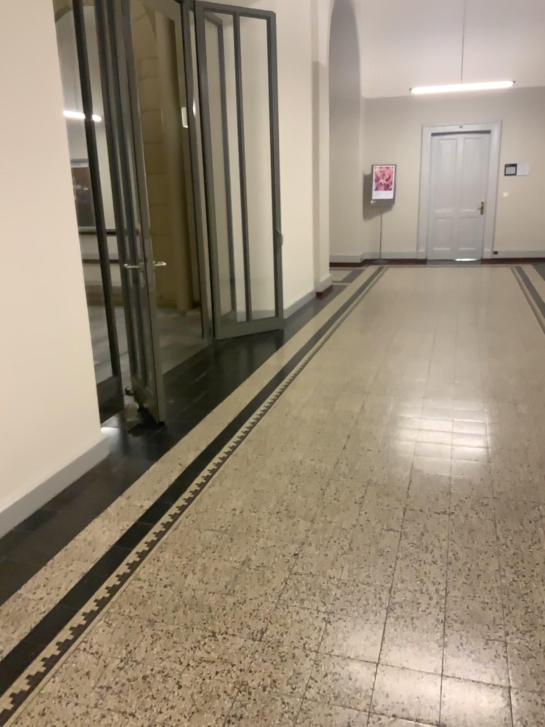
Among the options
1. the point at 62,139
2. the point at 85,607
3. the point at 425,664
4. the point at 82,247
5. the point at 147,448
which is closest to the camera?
the point at 425,664

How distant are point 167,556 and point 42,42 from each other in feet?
8.07

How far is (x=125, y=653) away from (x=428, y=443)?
2.17 m

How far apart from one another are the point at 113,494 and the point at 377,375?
8.16 feet

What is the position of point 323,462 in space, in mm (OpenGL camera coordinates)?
(292, -600, -3395)

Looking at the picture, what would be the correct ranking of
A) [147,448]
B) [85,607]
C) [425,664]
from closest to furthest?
[425,664] < [85,607] < [147,448]

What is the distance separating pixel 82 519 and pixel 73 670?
3.16ft

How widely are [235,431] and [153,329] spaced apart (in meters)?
0.83

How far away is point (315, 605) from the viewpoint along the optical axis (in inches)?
88.3

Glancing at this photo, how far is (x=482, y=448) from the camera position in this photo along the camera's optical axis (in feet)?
11.5

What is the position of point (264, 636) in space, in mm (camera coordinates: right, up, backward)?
(-25, -968, -2096)

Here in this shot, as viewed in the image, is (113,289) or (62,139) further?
(113,289)

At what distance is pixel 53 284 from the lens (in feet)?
9.90

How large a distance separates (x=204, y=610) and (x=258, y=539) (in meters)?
0.49

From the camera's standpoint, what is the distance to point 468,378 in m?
4.74

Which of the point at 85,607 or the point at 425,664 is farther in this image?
the point at 85,607

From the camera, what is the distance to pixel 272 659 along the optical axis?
78.5 inches

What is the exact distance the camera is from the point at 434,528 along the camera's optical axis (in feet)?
8.89

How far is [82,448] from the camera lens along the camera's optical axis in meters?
3.32

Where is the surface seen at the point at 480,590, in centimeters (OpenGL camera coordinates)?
(79, -89, -229)

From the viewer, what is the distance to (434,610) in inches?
86.3

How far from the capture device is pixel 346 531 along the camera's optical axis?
2.71 m
